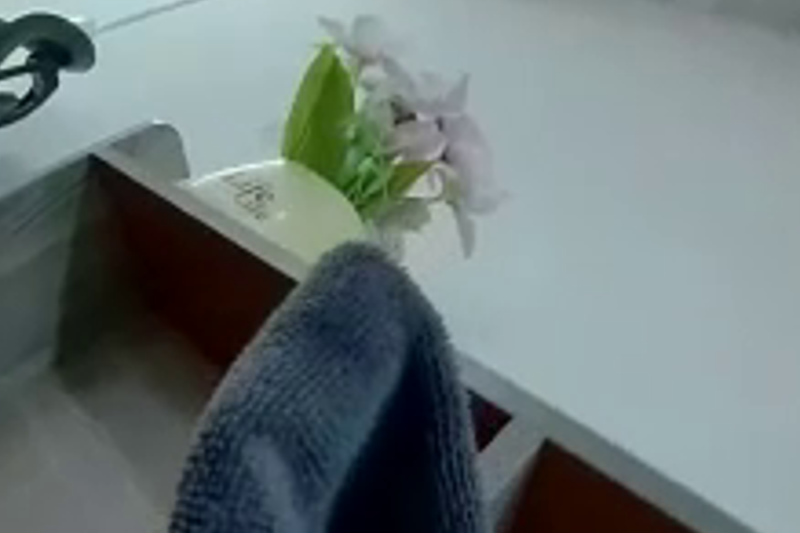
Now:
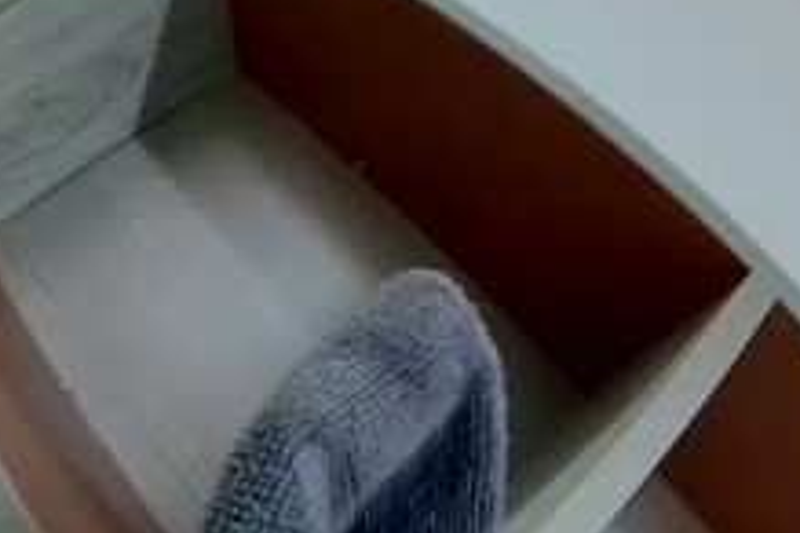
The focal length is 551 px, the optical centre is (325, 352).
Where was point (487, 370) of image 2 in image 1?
moved
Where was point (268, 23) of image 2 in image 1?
out of view
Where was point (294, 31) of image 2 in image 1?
out of view
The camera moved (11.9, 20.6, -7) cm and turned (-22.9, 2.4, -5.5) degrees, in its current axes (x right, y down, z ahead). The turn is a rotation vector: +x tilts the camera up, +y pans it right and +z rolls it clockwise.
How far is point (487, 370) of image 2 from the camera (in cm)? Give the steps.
Match in image 1: it moved, so can't triangulate
Depth ≈ 8.6 cm
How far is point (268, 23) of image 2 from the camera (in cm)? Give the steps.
Match in image 1: out of view, so can't triangulate
Depth ≈ 28.2 cm
